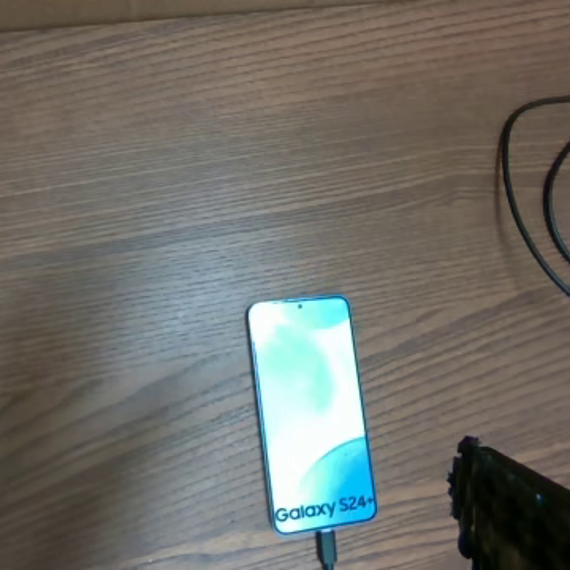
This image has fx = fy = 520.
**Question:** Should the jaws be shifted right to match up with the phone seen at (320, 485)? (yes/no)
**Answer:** yes

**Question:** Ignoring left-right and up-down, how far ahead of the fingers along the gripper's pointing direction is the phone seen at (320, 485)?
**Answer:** 18.5 cm

